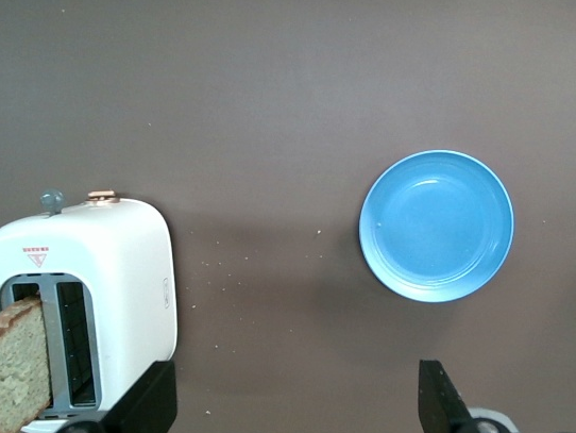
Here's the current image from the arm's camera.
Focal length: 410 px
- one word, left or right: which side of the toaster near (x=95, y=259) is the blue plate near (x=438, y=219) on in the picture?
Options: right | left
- right
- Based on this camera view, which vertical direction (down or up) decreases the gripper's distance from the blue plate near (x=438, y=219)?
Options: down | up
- up
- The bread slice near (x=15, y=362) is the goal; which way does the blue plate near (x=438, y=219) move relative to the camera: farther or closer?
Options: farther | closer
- closer
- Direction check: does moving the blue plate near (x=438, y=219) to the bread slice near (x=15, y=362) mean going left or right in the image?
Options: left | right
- left
